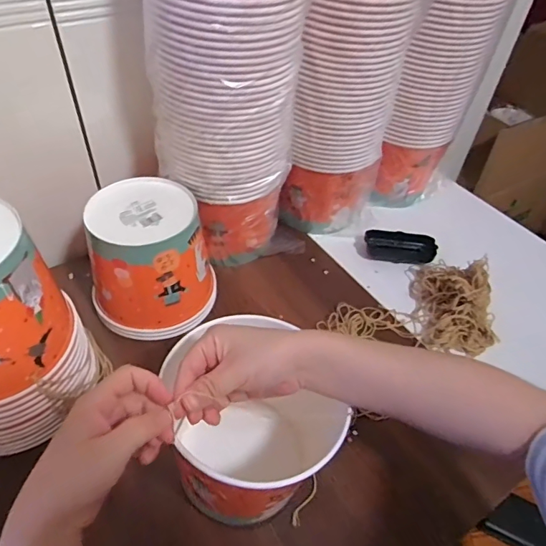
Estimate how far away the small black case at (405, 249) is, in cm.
72.3
